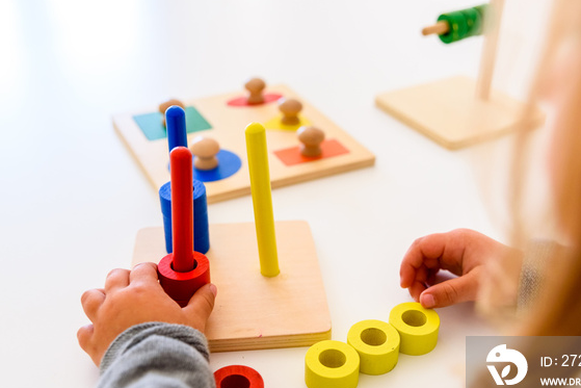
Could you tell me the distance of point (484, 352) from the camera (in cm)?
60

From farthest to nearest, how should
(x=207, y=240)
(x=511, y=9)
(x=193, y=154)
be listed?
(x=193, y=154) → (x=207, y=240) → (x=511, y=9)

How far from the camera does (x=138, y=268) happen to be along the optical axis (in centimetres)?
62

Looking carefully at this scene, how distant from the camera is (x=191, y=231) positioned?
0.59m

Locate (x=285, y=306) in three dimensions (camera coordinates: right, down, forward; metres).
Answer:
(-0.01, 0.11, 0.64)

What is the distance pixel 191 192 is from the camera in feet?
1.86

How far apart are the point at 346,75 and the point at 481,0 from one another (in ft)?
2.02

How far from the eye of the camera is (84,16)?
1.48 m

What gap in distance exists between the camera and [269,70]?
125cm

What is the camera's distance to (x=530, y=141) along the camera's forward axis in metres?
0.42

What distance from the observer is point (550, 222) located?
1.41 ft

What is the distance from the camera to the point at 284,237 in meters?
0.75

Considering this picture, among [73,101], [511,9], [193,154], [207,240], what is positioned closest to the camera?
[511,9]

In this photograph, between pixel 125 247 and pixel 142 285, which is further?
pixel 125 247

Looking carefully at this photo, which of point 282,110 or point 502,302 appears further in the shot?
point 282,110

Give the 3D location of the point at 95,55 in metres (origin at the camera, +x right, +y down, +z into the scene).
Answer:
(-0.39, -0.27, 1.29)

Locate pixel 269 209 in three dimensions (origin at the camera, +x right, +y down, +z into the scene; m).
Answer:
(-0.02, 0.02, 0.65)

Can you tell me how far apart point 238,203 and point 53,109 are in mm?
422

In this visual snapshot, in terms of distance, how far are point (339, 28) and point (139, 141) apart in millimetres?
648

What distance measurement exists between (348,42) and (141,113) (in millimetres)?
526

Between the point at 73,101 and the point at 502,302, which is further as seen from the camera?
the point at 73,101

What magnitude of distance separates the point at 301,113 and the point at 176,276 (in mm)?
515

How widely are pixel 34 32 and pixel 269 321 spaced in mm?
1032
